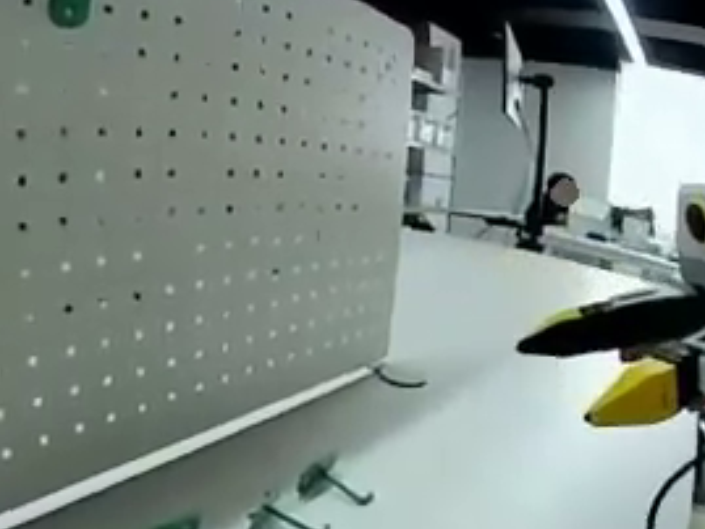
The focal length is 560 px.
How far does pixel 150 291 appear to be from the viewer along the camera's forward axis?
1.119ft

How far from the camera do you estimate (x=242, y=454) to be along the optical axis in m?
0.393

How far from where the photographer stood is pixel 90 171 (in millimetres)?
292

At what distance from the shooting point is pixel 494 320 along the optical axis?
2.914ft

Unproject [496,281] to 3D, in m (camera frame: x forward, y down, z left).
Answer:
(1.248, 0.028, -0.329)

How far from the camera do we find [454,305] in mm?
958

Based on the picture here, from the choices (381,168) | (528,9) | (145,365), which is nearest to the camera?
(145,365)

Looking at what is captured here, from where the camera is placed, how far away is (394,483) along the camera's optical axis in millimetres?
375

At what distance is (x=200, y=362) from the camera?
38.5 cm

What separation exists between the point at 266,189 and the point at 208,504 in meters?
0.231

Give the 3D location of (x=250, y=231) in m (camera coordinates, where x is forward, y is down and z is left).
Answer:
(0.408, -0.025, 0.074)

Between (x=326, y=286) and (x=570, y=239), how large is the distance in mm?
3310

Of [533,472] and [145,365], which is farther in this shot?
[533,472]

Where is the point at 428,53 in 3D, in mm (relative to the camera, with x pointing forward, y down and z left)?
(4760, -1934, -720)

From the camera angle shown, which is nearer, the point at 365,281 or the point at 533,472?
the point at 533,472

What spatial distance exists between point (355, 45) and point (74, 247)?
1.016 ft

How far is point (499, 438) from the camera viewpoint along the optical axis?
1.530 feet

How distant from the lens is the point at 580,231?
3807 mm

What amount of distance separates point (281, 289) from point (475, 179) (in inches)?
200.69

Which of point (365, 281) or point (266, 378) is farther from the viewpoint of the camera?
point (365, 281)

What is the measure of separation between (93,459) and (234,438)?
126 mm

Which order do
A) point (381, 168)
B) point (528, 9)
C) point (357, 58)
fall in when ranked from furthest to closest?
point (528, 9) → point (381, 168) → point (357, 58)

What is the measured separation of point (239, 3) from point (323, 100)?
116mm
